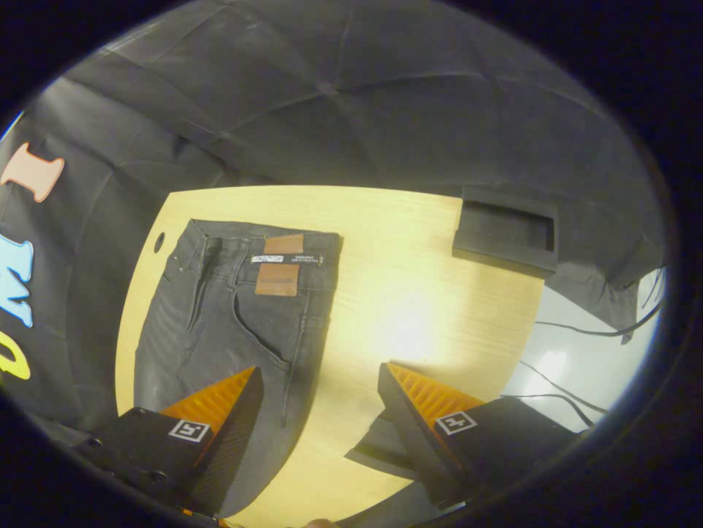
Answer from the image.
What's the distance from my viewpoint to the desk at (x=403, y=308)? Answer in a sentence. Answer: Along the camera's viewing axis, the desk at (x=403, y=308) is 165 millimetres out.
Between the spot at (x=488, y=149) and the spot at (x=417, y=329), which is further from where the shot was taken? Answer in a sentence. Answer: As for the spot at (x=417, y=329) and the spot at (x=488, y=149), the farther away is the spot at (x=488, y=149).
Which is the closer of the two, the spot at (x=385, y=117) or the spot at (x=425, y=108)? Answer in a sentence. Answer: Between the spot at (x=385, y=117) and the spot at (x=425, y=108), the one closer to the camera is the spot at (x=425, y=108).
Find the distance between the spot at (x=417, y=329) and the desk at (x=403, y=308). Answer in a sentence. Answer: The distance from the spot at (x=417, y=329) to the desk at (x=403, y=308) is 20 millimetres.
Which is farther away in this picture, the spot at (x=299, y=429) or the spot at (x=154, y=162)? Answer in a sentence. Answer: From the camera's viewpoint, the farther of the spot at (x=299, y=429) and the spot at (x=154, y=162) is the spot at (x=154, y=162).
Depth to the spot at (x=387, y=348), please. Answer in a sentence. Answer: From the lens, the spot at (x=387, y=348) is about 157 millimetres away.
